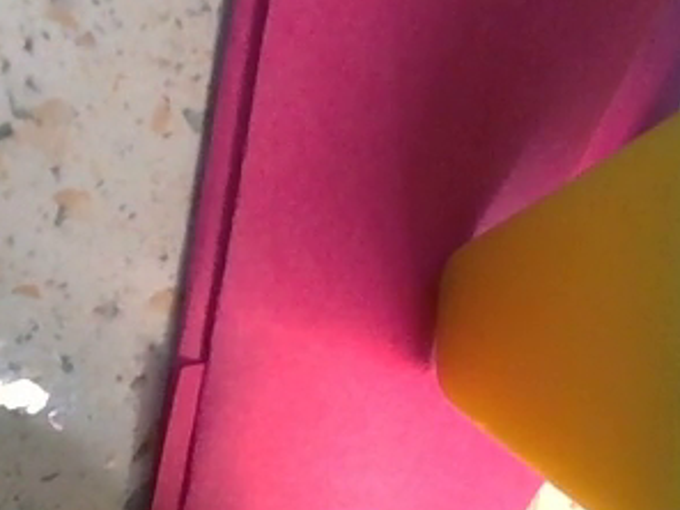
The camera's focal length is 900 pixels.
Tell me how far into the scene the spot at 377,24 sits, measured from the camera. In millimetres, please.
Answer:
85 mm
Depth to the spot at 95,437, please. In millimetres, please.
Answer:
72 mm
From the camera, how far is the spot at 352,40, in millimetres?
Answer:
83 mm
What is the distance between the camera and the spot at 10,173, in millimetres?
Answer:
62 mm
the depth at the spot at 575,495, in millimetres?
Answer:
72 mm
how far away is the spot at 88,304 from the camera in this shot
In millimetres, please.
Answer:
69 mm
